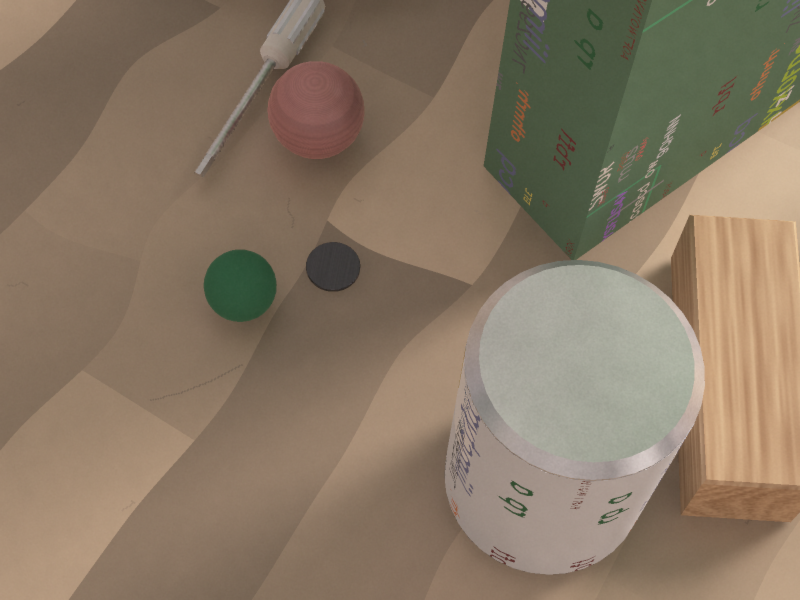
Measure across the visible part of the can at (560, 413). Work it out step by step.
Real size ≈ 7.2 cm
Edges: (464, 357), (663, 474)
Size in the image = √((663 - 464)² + (474 - 357)²) = 231 px
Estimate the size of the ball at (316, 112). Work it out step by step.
Real size ≈ 3.9 cm
Edges: (316, 61), (316, 158)
Size in the image = 158 - 61 = 97 px
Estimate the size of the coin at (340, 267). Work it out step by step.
Real size ≈ 2.1 cm
Edges: (306, 267), (359, 267)
Size in the image = 359 - 306 = 53 px
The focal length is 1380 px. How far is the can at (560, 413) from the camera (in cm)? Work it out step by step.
Depth = focal length × real size / size in the image = 1380 × 7.2 / 231 = 43.0 cm
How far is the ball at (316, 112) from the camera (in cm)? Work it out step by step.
Depth = focal length × real size / size in the image = 1380 × 3.9 / 97 = 55.5 cm
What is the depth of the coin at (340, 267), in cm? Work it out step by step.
Depth = focal length × real size / size in the image = 1380 × 2.1 / 53 = 54.7 cm
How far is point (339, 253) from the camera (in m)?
0.557
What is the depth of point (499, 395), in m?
0.414
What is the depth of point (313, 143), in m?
0.554
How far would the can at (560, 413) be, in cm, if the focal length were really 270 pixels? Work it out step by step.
Depth = focal length × real size / size in the image = 270 × 7.2 / 231 = 8.4 cm
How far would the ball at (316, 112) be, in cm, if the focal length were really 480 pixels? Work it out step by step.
Depth = focal length × real size / size in the image = 480 × 3.9 / 97 = 19.3 cm
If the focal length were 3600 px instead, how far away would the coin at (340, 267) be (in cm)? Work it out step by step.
Depth = focal length × real size / size in the image = 3600 × 2.1 / 53 = 142.6 cm
